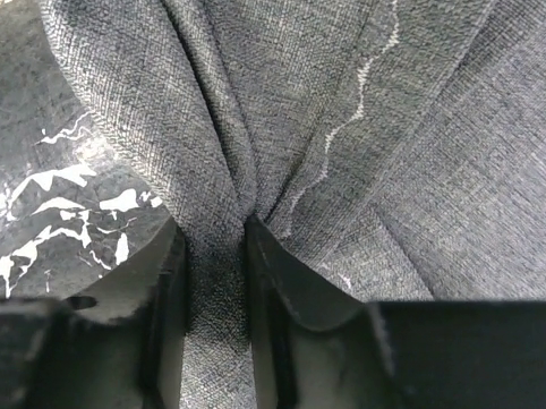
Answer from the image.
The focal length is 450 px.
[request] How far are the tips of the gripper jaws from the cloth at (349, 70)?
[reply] 6.4 cm from the fingertips.
